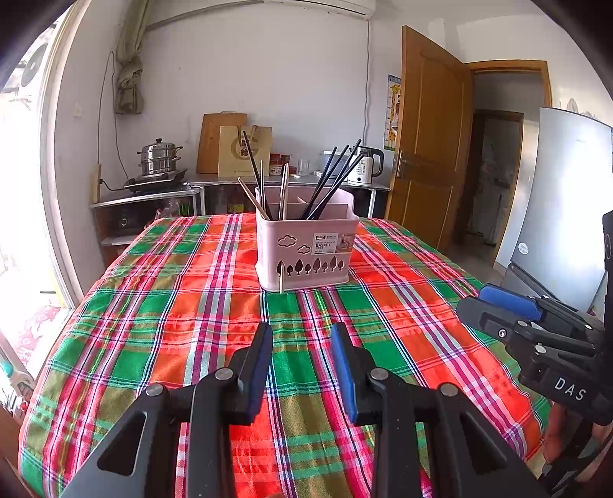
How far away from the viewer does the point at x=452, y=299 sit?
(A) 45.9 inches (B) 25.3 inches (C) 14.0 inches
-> C
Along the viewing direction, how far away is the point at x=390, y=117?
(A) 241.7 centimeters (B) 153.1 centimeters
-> B
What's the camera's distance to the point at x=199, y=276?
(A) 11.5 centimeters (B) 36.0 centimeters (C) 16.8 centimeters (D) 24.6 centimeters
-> B
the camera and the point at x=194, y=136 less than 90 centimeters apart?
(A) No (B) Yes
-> A
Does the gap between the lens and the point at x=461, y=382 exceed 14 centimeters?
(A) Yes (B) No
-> A
